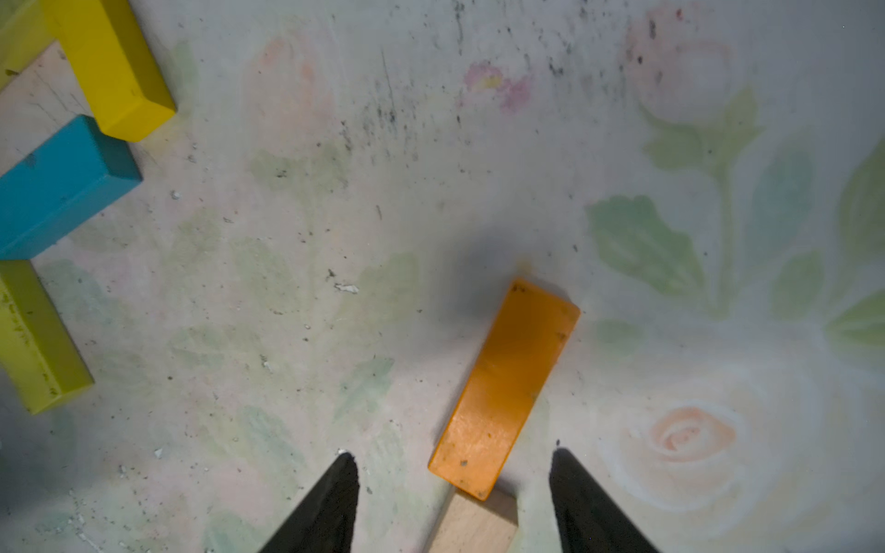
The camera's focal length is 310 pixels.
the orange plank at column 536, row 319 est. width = 2.7 cm
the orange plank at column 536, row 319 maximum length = 8.8 cm
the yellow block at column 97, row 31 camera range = 14.0 cm
